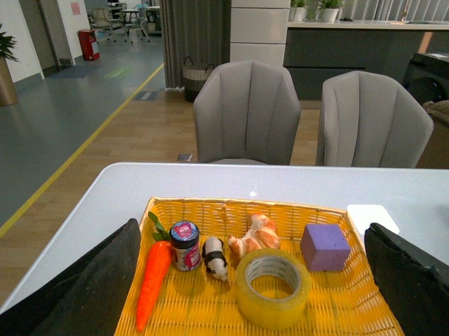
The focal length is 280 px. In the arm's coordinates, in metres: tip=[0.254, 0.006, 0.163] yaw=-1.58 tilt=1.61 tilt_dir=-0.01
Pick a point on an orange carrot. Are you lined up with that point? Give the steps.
Orange carrot: at (153, 283)
Spot straight below the gripper: below the picture
Offset right in the picture ~ -0.107 m
Offset up in the picture ~ 0.216 m
Picture right, in the arm's axes = (cos(yaw), sin(yaw)) = (cos(-1.58), sin(-1.58)) = (-0.009, -1.000)
Picture up, in the arm's axes = (-sin(yaw), cos(yaw)) = (1.000, -0.009)
Move = offset right * picture right + offset up * picture up = -0.107 * (-0.009, -1.000) + 0.216 * (1.000, -0.009) = (0.217, 0.105) m
New position = tip + move = (0.254, 0.006) + (0.217, 0.105) = (0.471, 0.111) m
Distance to move = sqrt(0.217**2 + 0.105**2) = 0.241 m
Lined up (within 0.02 m)? 0.241 >= 0.02, so no
